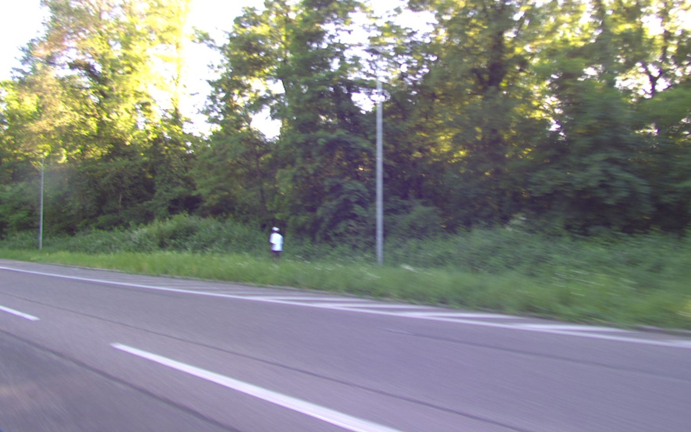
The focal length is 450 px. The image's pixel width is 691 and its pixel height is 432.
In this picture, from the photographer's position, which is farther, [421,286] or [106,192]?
[106,192]

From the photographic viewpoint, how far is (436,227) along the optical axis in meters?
19.1

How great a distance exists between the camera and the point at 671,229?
47.4 feet

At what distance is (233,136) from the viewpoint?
88.0 ft

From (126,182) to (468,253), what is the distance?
1372 inches

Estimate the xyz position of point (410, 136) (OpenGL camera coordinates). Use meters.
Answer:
(3.33, 3.97, -23.09)

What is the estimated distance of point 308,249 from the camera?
21155 millimetres

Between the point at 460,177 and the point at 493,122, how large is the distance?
286 cm

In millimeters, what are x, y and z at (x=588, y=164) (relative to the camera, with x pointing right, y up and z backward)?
(8198, 1691, -14963)

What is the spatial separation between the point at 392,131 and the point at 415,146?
1.73 metres

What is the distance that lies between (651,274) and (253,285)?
10.8 meters

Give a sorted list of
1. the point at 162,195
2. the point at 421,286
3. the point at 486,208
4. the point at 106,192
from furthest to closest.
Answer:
the point at 106,192 → the point at 162,195 → the point at 486,208 → the point at 421,286

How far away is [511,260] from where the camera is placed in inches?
571

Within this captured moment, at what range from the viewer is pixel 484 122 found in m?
20.1

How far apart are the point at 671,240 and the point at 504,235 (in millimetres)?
4869

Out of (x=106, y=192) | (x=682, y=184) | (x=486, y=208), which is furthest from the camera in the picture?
(x=106, y=192)

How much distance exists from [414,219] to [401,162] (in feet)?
20.0

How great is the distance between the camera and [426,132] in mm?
24600

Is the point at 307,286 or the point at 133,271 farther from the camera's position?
the point at 133,271

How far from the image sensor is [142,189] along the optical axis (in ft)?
138

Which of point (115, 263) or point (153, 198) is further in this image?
point (153, 198)

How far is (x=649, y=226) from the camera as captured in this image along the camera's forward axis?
15094mm

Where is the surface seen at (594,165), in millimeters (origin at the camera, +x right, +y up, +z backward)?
(7948, 1578, -14134)
